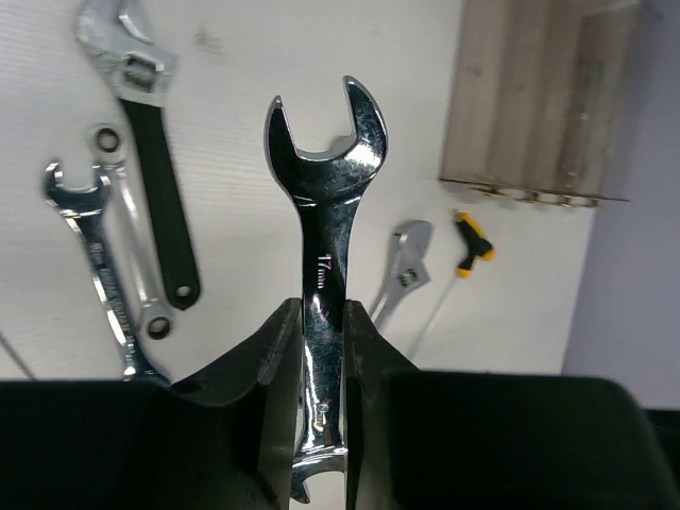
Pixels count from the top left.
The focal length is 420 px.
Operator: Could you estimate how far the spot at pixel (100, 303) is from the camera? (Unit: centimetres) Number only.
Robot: 25.0
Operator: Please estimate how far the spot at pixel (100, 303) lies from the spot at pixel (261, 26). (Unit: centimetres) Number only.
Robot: 20.6
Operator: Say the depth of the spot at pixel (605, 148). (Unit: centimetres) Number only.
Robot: 60.3
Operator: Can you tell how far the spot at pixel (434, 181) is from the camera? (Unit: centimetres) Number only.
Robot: 40.5
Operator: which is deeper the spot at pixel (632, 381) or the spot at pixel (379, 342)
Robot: spot at pixel (632, 381)
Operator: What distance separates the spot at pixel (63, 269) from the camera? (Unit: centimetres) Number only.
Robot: 23.5
